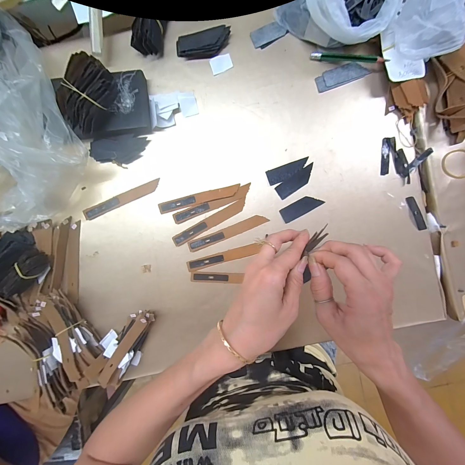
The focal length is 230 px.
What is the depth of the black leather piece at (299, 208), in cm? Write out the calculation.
Endpoints: (283, 221), (322, 200)
Physical span ~ 6.7 cm
Span in the image = sqrt((322 - 283)**2 + (221 - 200)**2) = 44 px
Distance from the camera = focal length * physical span / span in the image = 230 * 6.7 / 44 = 35.0 cm
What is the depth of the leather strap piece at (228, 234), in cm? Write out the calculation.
Endpoints: (188, 248), (265, 217)
Physical span ~ 12.7 cm
Span in the image = sqrt((265 - 188)**2 + (248 - 217)**2) = 83 px
Distance from the camera = focal length * physical span / span in the image = 230 * 12.7 / 83 = 35.2 cm
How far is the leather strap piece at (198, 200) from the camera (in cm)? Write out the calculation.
Endpoints: (159, 209), (239, 188)
Physical span ~ 12.5 cm
Span in the image = sqrt((239 - 159)**2 + (209 - 188)**2) = 83 px
Distance from the camera = focal length * physical span / span in the image = 230 * 12.5 / 83 = 34.6 cm
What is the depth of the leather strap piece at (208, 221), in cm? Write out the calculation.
Endpoints: (173, 243), (244, 203)
Physical span ~ 12.3 cm
Span in the image = sqrt((244 - 173)**2 + (243 - 203)**2) = 81 px
Distance from the camera = focal length * physical span / span in the image = 230 * 12.3 / 81 = 34.9 cm
